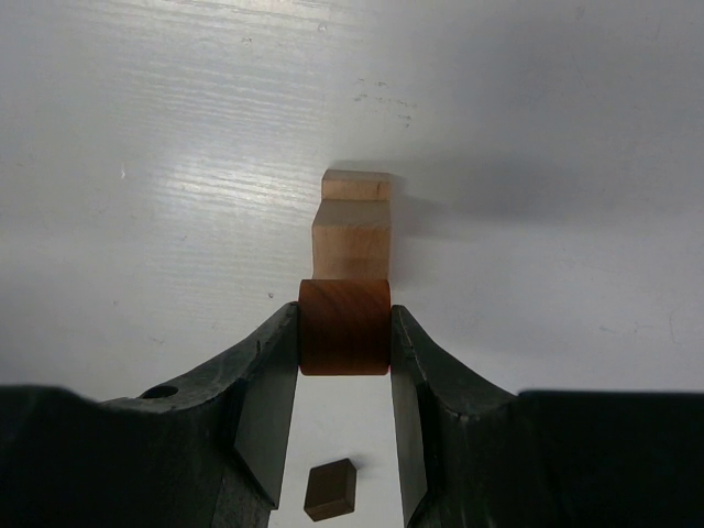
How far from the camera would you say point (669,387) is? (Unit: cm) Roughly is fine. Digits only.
25
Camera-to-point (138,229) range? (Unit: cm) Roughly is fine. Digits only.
22
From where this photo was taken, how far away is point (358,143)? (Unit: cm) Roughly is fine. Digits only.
19
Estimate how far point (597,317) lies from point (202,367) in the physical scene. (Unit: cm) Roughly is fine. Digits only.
21
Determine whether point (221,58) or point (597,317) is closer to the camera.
point (221,58)
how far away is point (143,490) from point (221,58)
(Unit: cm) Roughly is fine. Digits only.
17
